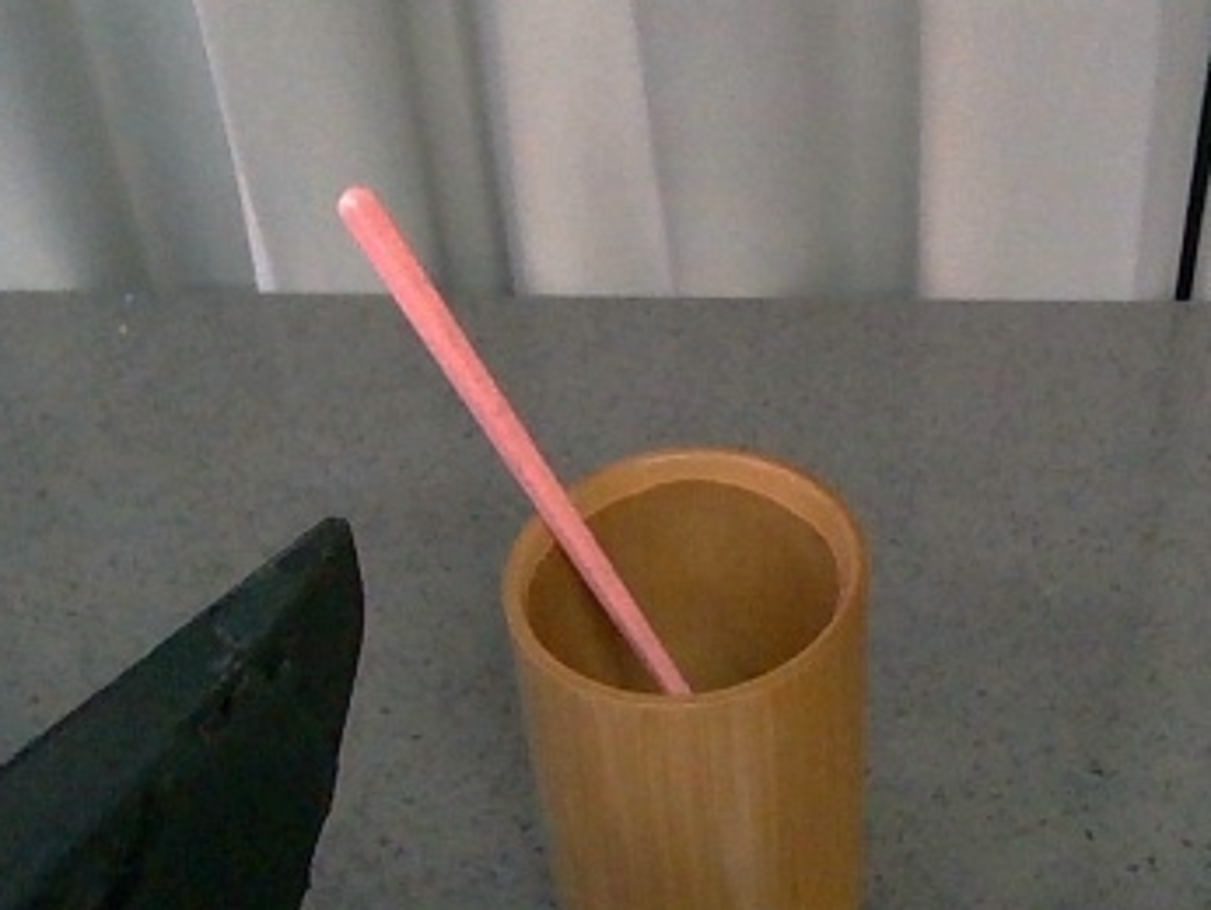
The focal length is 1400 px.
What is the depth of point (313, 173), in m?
0.627
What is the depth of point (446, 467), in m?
0.541
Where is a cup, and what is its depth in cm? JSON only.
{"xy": [701, 817], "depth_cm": 29.2}
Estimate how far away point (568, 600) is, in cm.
32.4
